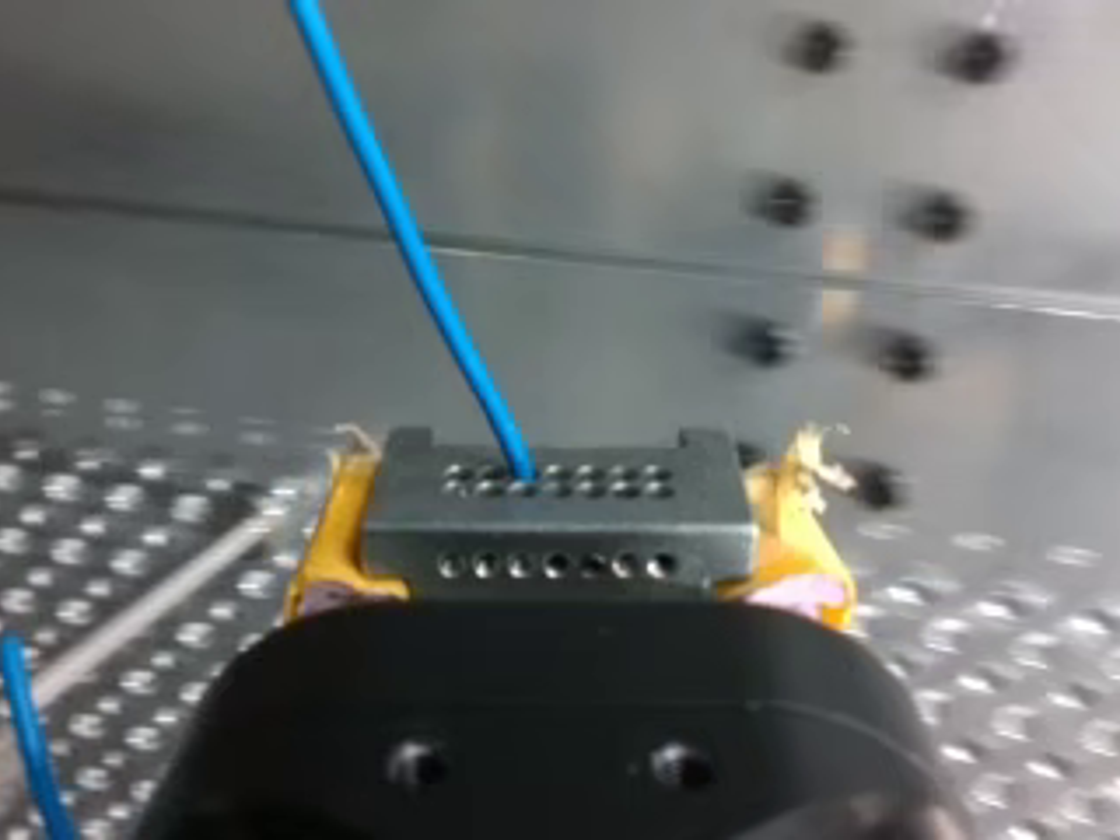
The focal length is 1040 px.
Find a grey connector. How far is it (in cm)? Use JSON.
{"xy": [558, 544], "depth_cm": 11.1}
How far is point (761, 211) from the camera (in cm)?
22.4
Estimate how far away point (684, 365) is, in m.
0.240
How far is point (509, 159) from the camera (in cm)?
23.4
